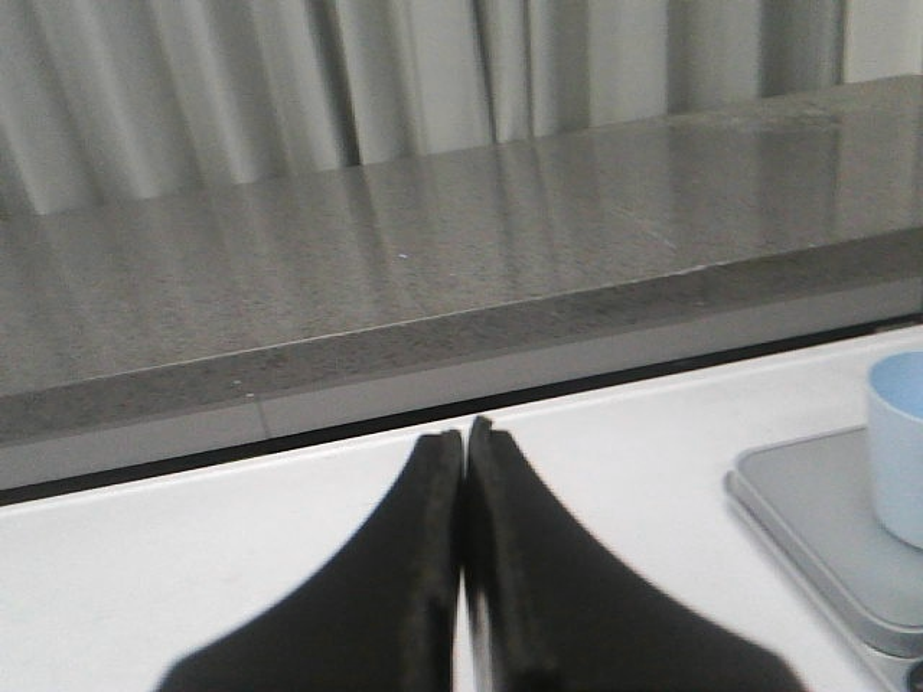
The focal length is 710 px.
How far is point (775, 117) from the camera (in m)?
1.050
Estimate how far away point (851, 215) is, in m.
0.632
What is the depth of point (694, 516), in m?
0.455
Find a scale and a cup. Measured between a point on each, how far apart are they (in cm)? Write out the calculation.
Scale: at (802, 493), depth: about 40.9 cm
Cup: at (896, 378), depth: about 37.5 cm
Offset in the image plane: about 7.7 cm
Depth offset = 40.9 - 37.5 = 3.4 cm
Distance = sqrt(offset in the image plane^2 + depth offset^2) = sqrt(7.7^2 + 3.4^2) = 8.4 cm
